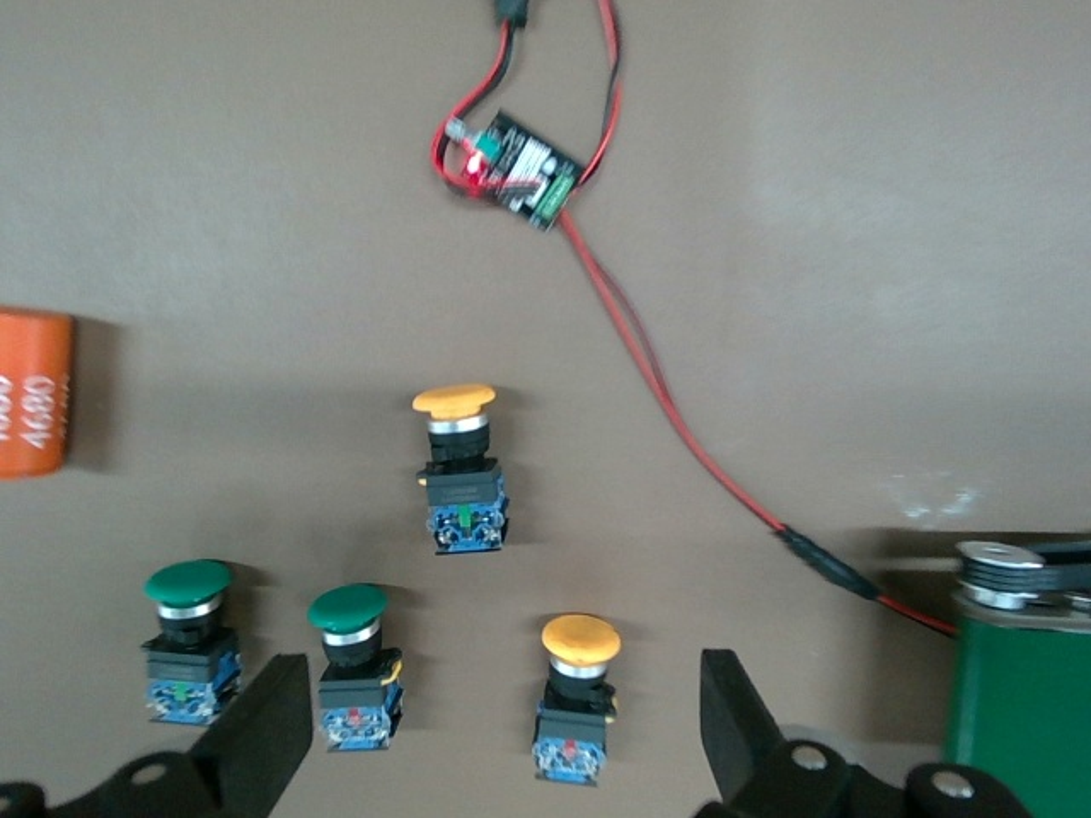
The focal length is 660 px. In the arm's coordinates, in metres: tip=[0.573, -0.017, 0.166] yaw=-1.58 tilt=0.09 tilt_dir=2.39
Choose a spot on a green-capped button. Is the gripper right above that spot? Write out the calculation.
Green-capped button: pixel (343, 609)
Going straight down, the gripper lands at: (551, 485)
Error right in the image ≈ -0.103 m
Error up in the image ≈ -0.057 m
Image right, in the arm's axes = (cos(yaw), sin(yaw)) = (cos(-1.58), sin(-1.58)) = (-0.009, -1.000)
Image up, in the arm's axes = (-sin(yaw), cos(yaw)) = (1.000, -0.009)
Move = error right × image right + error up × image up = -0.103 × (-0.009, -1.000) + (-0.057) × (1.000, -0.009) = (-0.056, 0.104) m
Target = tip + move = (0.573, -0.017) + (-0.056, 0.104) = (0.517, 0.087) m
Length of the move = √((-0.056)² + 0.104²) = 0.118 m
Lined up (within 0.02 m)? 0.118 ≥ 0.02, so no
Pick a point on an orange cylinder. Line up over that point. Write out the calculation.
Orange cylinder: pixel (36, 339)
Going straight down, the gripper lands at: (551, 485)
Error right in the image ≈ -0.239 m
Error up in the image ≈ 0.079 m
Image right, in the arm's axes = (cos(yaw), sin(yaw)) = (cos(-1.58), sin(-1.58)) = (-0.009, -1.000)
Image up, in the arm's axes = (-sin(yaw), cos(yaw)) = (1.000, -0.009)
Move = error right × image right + error up × image up = -0.239 × (-0.009, -1.000) + 0.079 × (1.000, -0.009) = (0.081, 0.238) m
Target = tip + move = (0.573, -0.017) + (0.081, 0.238) = (0.654, 0.221) m
Length of the move = √(0.081² + 0.238²) = 0.251 m
Lined up to begin with (within 0.02 m)? 0.251 ≥ 0.02, so no
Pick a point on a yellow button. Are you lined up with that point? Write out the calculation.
Yellow button: pixel (582, 639)
Going straight down, the gripper lands at: (551, 485)
Error right in the image ≈ 0.016 m
Error up in the image ≈ -0.071 m
Image right, in the arm's axes = (cos(yaw), sin(yaw)) = (cos(-1.58), sin(-1.58)) = (-0.009, -1.000)
Image up, in the arm's axes = (-sin(yaw), cos(yaw)) = (1.000, -0.009)
Move = error right × image right + error up × image up = 0.016 × (-0.009, -1.000) + (-0.071) × (1.000, -0.009) = (-0.071, -0.015) m
Target = tip + move = (0.573, -0.017) + (-0.071, -0.015) = (0.502, -0.032) m
Length of the move = √((-0.071)² + (-0.015)²) = 0.073 m
Lined up (within 0.02 m)? 0.073 ≥ 0.02, so no
